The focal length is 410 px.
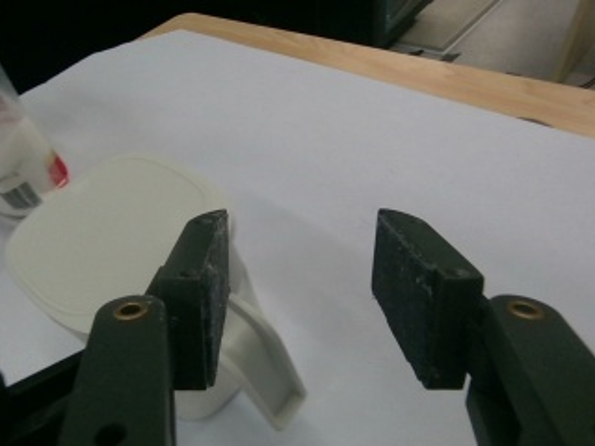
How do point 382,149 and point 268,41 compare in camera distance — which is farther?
point 268,41

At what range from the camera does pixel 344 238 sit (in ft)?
0.892

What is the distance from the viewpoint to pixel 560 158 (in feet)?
0.954

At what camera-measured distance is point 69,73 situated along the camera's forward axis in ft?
1.708

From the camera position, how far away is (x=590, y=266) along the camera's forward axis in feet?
0.766

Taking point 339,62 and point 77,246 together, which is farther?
point 339,62

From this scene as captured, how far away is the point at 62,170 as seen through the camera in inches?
11.76

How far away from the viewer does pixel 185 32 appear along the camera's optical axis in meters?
0.548

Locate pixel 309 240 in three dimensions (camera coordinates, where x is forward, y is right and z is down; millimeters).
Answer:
(275, 8, 12)

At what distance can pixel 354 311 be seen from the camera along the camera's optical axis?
0.775 feet

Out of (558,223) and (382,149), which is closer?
(558,223)

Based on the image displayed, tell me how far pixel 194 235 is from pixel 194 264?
1.5cm

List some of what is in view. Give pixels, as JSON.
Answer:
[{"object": "container", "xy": [110, 251]}]

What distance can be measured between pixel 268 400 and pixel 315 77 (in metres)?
0.338

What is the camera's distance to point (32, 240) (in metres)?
0.162

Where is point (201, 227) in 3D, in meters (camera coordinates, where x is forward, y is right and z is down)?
(0.094, -0.023, 0.001)

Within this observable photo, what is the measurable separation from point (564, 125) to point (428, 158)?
0.126 m

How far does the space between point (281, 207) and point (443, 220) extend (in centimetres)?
11.1
